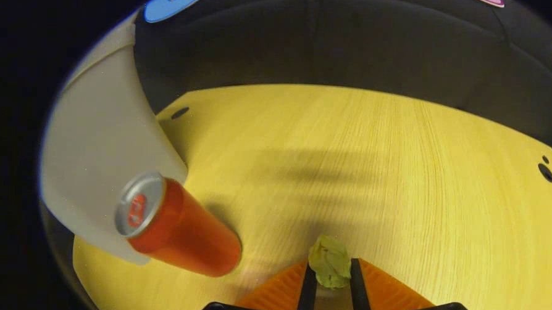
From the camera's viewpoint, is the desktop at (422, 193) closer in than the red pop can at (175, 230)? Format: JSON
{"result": false}
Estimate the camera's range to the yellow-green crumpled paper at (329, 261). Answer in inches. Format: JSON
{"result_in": 4.0}
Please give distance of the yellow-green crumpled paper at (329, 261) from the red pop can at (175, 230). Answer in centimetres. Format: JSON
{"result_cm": 9.8}
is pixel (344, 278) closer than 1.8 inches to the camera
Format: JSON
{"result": false}
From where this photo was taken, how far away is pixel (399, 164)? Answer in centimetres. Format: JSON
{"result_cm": 20.0}
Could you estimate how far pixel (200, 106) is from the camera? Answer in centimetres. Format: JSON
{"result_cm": 45.2}
